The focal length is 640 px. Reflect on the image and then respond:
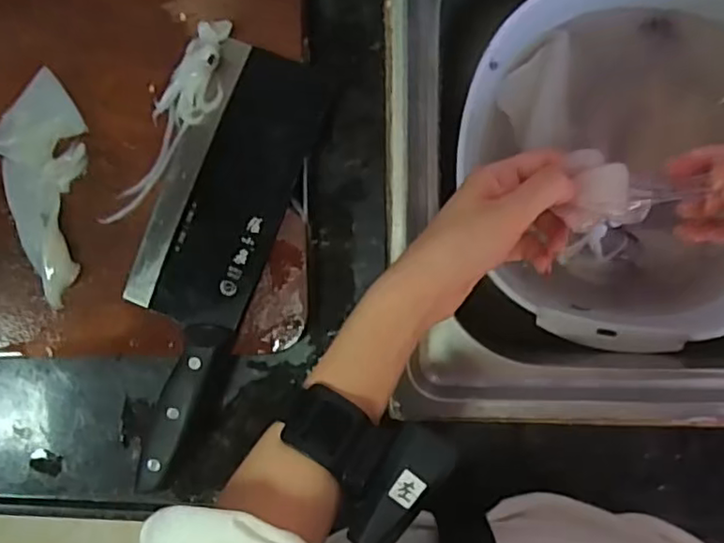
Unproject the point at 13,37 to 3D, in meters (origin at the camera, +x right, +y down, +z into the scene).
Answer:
(-0.233, -0.155, 0.440)

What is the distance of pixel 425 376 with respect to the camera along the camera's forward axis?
0.446m

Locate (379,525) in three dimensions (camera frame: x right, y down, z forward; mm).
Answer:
(9, 129, 315)

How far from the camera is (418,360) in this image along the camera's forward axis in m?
0.455

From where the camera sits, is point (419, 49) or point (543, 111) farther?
point (543, 111)

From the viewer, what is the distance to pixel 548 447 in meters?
0.426

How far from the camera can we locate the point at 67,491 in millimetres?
459

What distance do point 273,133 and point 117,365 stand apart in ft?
0.652

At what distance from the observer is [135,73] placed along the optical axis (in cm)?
43.3

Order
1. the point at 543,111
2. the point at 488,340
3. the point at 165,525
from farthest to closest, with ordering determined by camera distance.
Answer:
the point at 543,111 > the point at 488,340 > the point at 165,525

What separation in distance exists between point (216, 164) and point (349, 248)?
0.339 feet

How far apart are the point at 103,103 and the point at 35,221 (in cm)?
9.1

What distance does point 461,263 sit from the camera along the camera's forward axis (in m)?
0.354

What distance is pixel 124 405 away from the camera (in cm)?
45.5

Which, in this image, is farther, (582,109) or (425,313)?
(582,109)

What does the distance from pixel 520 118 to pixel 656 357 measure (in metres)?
0.230

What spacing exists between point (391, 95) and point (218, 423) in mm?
257

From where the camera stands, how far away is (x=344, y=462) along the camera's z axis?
32.2 cm

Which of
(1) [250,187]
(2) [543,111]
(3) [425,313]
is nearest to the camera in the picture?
(3) [425,313]

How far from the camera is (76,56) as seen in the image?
43.8 cm

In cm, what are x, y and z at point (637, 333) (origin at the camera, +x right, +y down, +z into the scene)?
(21.8, 5.0, 51.7)

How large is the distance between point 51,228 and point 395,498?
0.960 feet

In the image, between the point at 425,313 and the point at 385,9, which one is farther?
the point at 385,9
